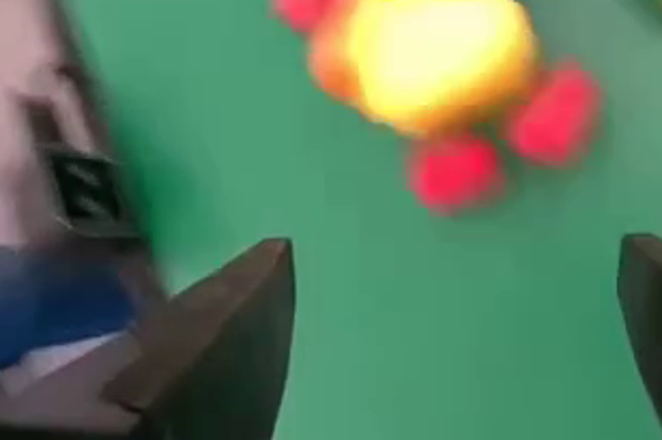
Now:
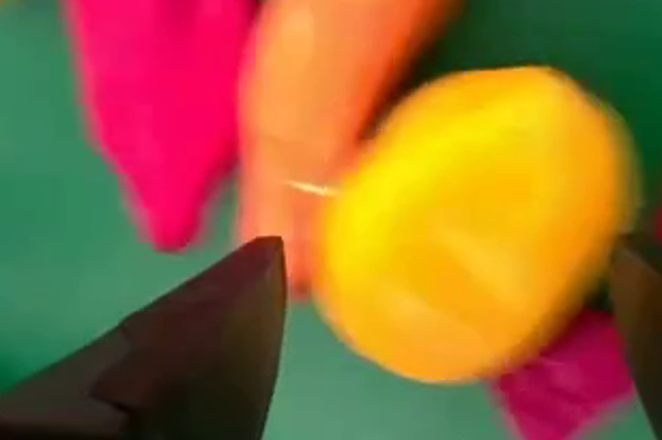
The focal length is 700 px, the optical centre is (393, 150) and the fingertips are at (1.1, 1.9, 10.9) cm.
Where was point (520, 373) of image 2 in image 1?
[427, 143]
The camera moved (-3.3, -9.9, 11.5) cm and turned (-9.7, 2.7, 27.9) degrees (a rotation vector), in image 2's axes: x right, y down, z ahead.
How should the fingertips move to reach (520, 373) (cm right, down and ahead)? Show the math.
Match in image 1: (427, 143)
Lens distortion: small
With the camera's turn undone = (427, 143) rotated by (9.7, -2.7, -27.9) degrees = (359, 20)
Disparity in y = 20 - 373 = -353 px
Pixels from centre = 20 - 150 = -130 px
Depth = (focal length · move down - pixels from centre · move ahead) / disparity = (700 · (-9.9) - (-130) · 11.5) / (-353) = (-6930 - (-1495)) / (-353) = -5435 / (-353) = 15.4 cm
Right of the camera = (x - centre x) · depth / focal length = (520 - 393) · 15.4 / 700 = 2.8 cm
Down from the camera = (y - centre y) · depth / focal length = (373 - 150) · 15.4 / 700 = 4.9 cm
Offset = (right, down, depth) - fingertips = (2.8, 4.9, 15.4) - (1.1, 1.9, 10.9) = (1.7, 3.0, 4.5) cm
Between the fingers? no
